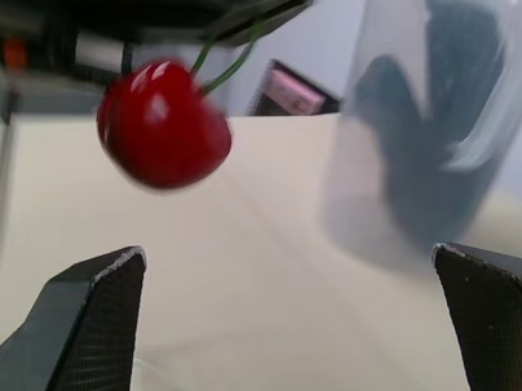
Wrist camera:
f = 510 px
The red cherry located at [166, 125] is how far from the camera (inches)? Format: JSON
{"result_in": 5.0}
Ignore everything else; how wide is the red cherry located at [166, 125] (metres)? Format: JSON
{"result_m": 0.029}
